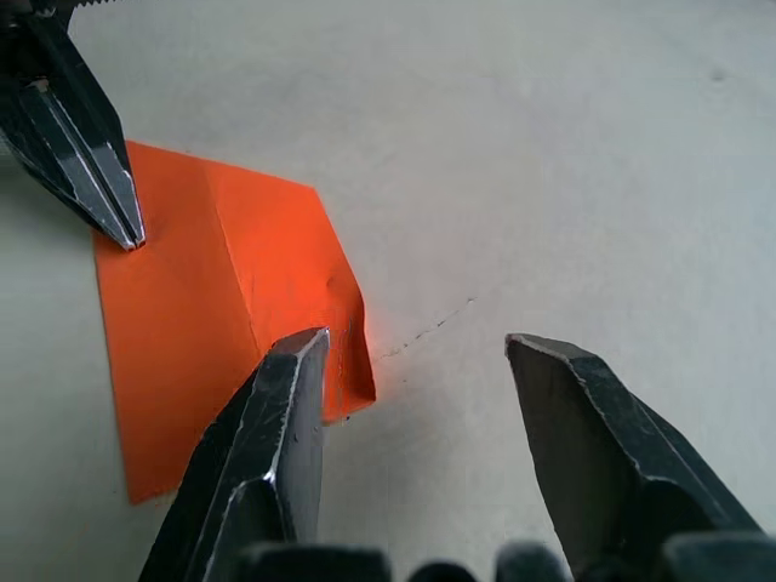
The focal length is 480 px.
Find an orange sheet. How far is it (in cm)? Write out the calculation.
Location: (240, 267)
Edges: (106, 325), (359, 291)
Size in pixels = √((359 − 106)² + (325 − 291)²) = 255 px
Real size ≈ 7.1 cm
Depth = focal length × real size / size in pixels = 480 × 7.1 / 255 = 13.4 cm
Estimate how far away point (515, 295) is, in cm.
14.8
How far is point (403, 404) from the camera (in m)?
0.123
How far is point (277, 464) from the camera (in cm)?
6.1
